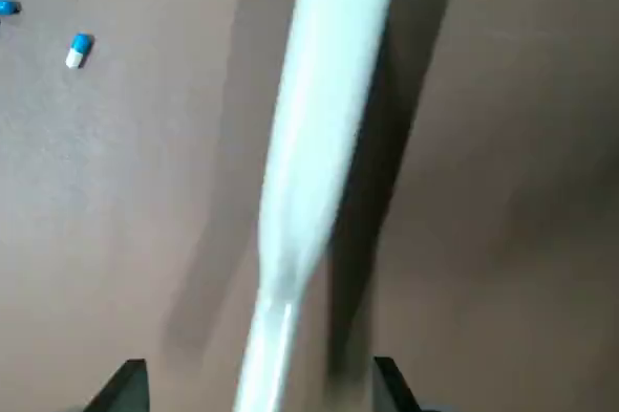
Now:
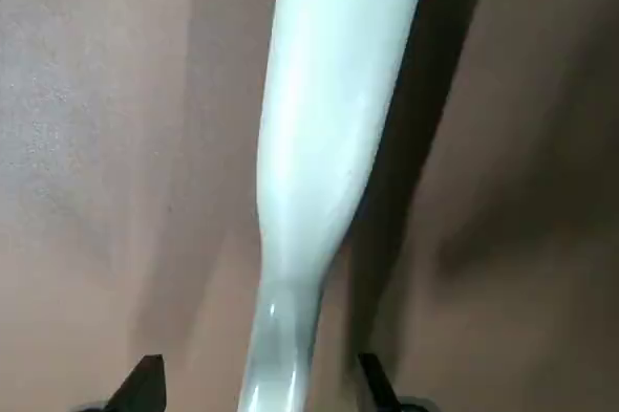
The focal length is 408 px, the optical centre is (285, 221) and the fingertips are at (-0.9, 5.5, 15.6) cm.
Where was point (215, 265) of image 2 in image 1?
[229, 285]
